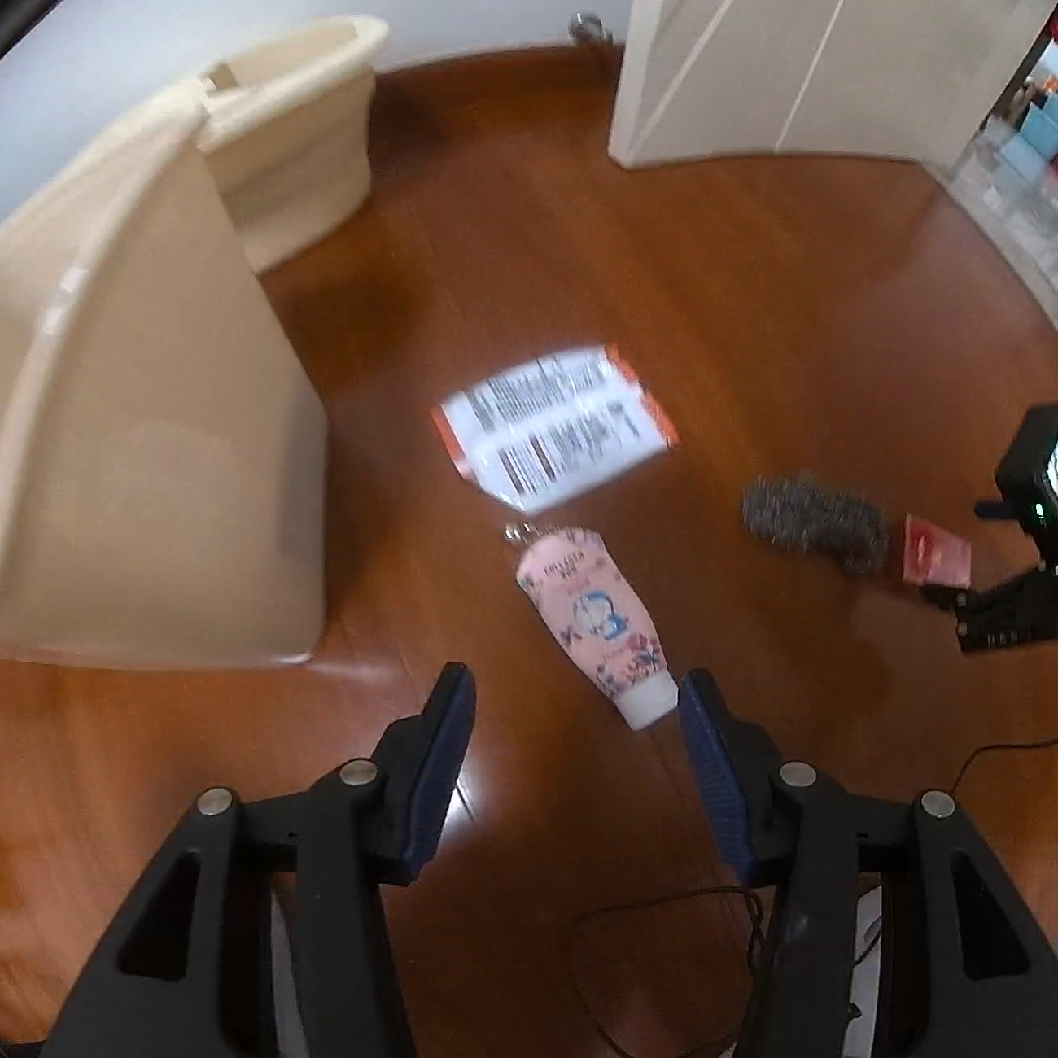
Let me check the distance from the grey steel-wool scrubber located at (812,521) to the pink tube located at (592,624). 184 millimeters
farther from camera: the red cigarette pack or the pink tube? The red cigarette pack
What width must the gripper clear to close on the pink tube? 54 millimeters
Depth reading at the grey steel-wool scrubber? 336 millimeters
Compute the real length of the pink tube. 137 millimeters
